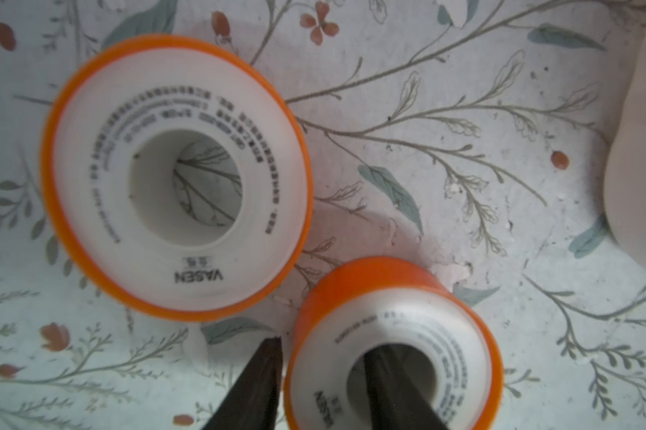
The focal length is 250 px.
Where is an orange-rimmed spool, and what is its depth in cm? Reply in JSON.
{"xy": [396, 328], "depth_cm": 7.2}
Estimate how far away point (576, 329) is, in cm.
10.8
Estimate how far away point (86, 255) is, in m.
0.071
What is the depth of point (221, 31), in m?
0.087
